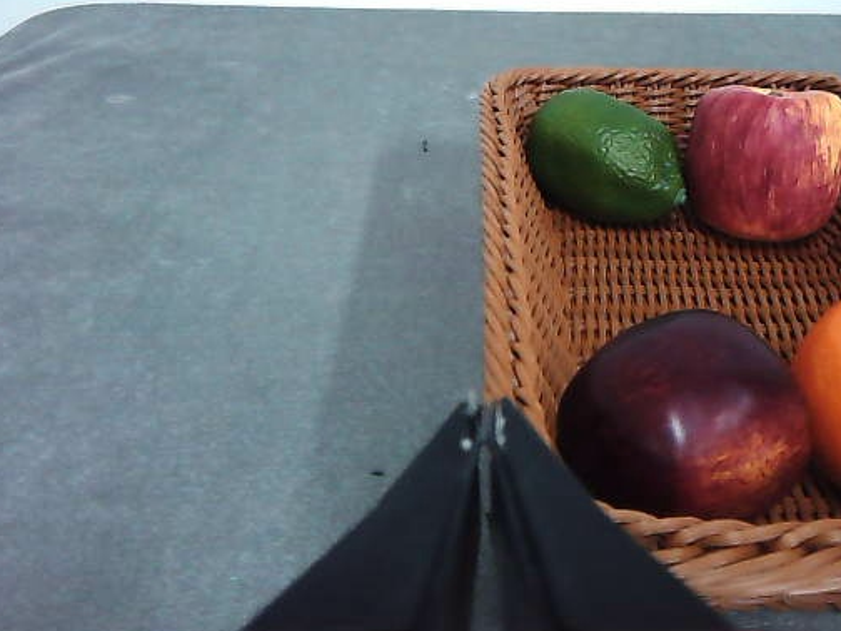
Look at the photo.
1. Can you estimate how wide the green avocado at (604, 154) actually is?
Looks like 5.6 cm.
2. Longest visible extent of the green avocado at (604, 154)?
Estimated 8.0 cm.
3. Between the green avocado at (604, 154) and the dark red apple at (684, 414), which is at greater depth?
That's the green avocado.
4. What's the z-distance of the red-yellow apple at (768, 161) from the camera?
About 32.5 cm.
